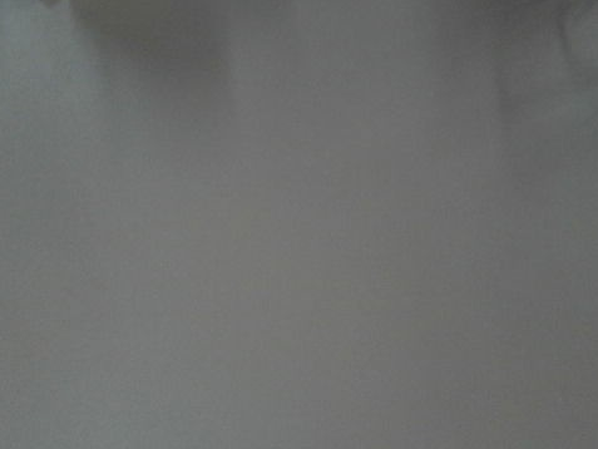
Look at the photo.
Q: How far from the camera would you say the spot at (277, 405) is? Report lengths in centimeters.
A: 37.4 centimetres
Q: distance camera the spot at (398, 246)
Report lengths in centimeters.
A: 37.7 centimetres
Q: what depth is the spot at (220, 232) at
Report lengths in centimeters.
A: 38.5 centimetres
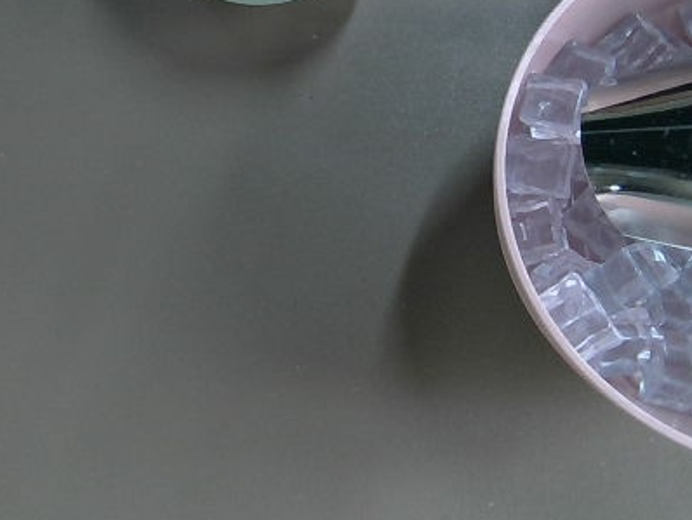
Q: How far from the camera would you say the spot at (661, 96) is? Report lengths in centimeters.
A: 31.1 centimetres
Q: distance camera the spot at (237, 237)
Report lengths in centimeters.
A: 38.1 centimetres
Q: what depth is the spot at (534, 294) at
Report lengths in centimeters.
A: 28.5 centimetres
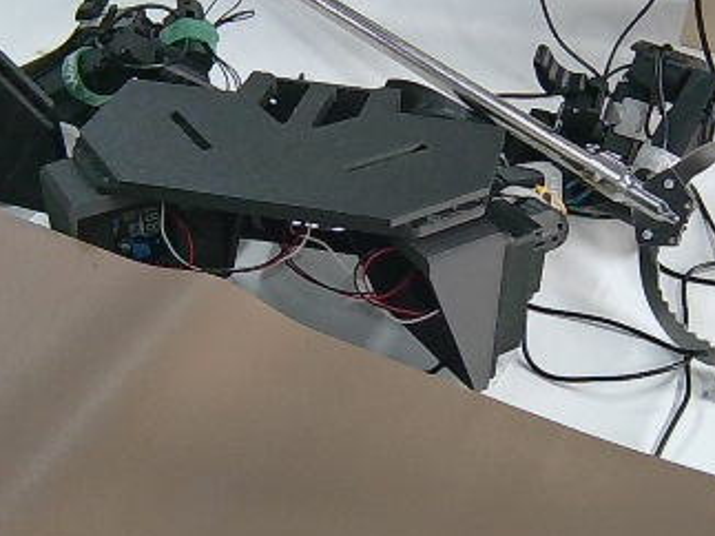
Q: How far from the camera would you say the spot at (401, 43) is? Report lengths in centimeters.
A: 85.7 centimetres
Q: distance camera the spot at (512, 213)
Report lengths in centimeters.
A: 61.4 centimetres
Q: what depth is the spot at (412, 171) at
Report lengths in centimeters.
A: 57.8 centimetres
